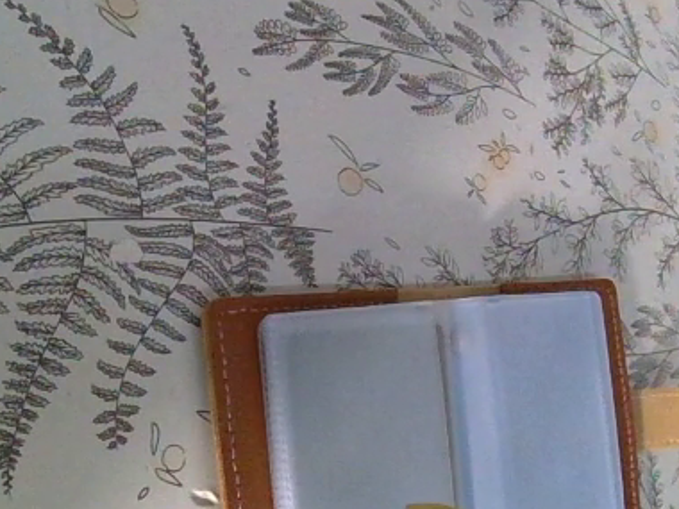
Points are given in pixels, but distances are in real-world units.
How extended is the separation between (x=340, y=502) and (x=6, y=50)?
0.124 metres

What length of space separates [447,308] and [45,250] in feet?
0.360

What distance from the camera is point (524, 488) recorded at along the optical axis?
20.4 centimetres

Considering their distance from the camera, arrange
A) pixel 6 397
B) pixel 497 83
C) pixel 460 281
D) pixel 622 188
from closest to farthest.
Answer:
1. pixel 6 397
2. pixel 460 281
3. pixel 497 83
4. pixel 622 188

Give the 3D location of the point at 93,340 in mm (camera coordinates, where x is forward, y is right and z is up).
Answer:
(144, -52, -18)

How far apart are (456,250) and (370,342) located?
0.053 metres

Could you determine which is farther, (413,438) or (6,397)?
(413,438)

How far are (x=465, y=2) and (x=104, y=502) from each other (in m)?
0.188

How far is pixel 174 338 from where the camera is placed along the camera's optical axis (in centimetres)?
15.6

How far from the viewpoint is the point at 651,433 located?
0.254 m

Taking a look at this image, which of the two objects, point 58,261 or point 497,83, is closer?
point 58,261

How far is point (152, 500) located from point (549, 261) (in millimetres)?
155

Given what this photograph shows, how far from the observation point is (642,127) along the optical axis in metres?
0.290

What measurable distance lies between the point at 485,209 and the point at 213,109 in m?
0.097

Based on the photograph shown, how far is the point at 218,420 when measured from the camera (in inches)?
5.99

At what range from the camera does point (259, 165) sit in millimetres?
177

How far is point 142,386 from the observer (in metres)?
0.149

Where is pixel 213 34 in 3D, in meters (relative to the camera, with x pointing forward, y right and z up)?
(0.174, -0.032, 0.055)

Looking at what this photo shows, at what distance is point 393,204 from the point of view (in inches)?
7.97

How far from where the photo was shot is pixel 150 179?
0.519 ft

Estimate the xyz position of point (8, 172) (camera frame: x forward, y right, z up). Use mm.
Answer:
(139, -68, 17)

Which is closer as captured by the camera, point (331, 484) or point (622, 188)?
point (331, 484)

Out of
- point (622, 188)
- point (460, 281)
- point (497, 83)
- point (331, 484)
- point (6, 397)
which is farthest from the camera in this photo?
point (622, 188)
